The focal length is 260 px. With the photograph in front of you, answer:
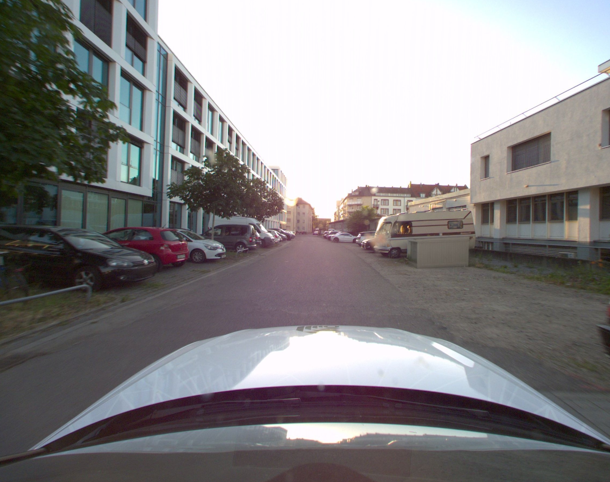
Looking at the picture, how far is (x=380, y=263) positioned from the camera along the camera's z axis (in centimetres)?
1246

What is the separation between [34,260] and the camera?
508cm

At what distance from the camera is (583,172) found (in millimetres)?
12159

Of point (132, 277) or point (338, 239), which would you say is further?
point (338, 239)

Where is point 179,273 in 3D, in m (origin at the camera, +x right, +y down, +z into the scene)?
(-4.27, 1.08, 9.16)

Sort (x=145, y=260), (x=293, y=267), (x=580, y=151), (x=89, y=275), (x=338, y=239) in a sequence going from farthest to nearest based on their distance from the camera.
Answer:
(x=338, y=239) > (x=580, y=151) > (x=293, y=267) > (x=145, y=260) > (x=89, y=275)

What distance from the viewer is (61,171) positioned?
14.6 ft

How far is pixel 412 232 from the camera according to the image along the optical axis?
14.6 metres

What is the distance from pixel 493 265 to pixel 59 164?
14.1 m

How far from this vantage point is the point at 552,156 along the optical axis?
538 inches

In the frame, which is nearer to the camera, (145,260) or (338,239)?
(145,260)

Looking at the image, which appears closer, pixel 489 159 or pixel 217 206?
pixel 217 206

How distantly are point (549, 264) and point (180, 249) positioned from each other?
1467 centimetres

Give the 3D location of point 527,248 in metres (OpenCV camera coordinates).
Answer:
(15.96, 0.52, 18.24)

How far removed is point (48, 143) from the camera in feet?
15.8

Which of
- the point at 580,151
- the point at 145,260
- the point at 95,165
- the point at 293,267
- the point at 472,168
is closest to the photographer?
the point at 95,165

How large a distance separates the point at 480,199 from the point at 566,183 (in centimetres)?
621

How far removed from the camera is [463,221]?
14532mm

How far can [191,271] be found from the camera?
9.50 meters

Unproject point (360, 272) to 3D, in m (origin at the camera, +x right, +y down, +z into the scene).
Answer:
(2.05, 1.13, 9.52)

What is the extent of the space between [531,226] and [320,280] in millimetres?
16099

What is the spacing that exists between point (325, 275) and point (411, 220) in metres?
8.02

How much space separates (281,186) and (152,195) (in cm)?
5376
